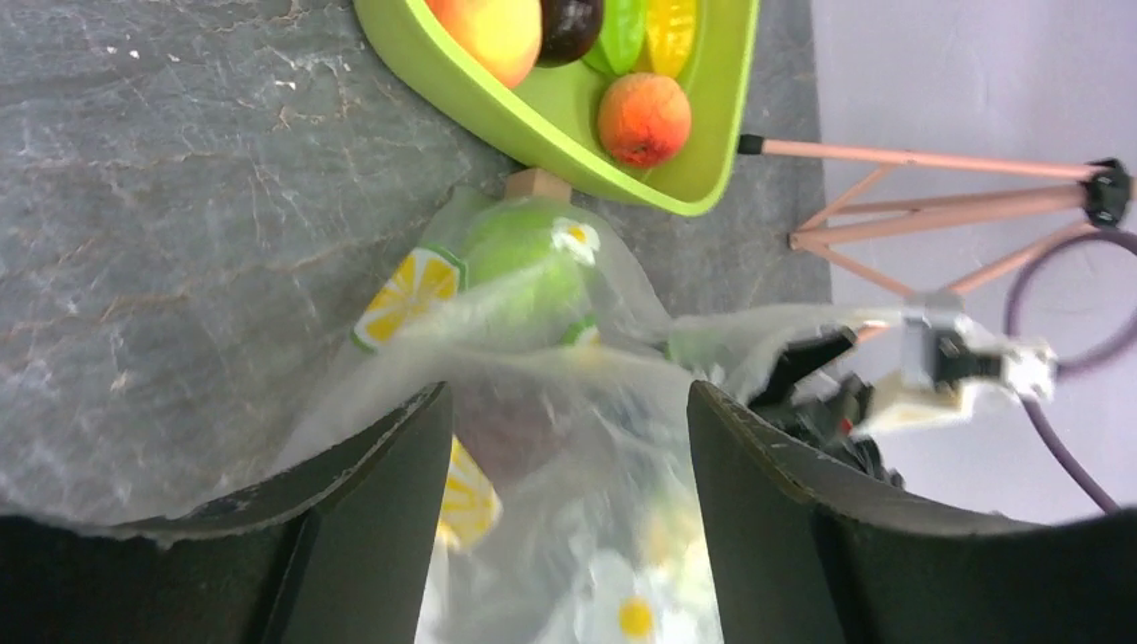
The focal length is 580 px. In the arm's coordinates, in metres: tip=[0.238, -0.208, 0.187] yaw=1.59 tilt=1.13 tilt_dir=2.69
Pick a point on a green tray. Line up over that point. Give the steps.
Green tray: pixel (534, 120)
Spot straight below the gripper: (380, 382)
Error right in the image ≈ 0.072 m
Error up in the image ≈ 0.123 m
Image right, in the arm's axes = (cos(yaw), sin(yaw)) = (cos(1.59), sin(1.59)) = (-0.019, 1.000)
Image up, in the arm's axes = (-sin(yaw), cos(yaw)) = (-1.000, -0.019)
Move = error right × image right + error up × image up = 0.072 × (-0.019, 1.000) + 0.123 × (-1.000, -0.019) = (-0.124, 0.070) m
Target = tip + move = (0.238, -0.208) + (-0.124, 0.070) = (0.114, -0.138) m
Length of the move = √((-0.124)² + 0.070²) = 0.142 m
Lined up before the move (within 0.02 m)? 0.142 ≥ 0.02, so no
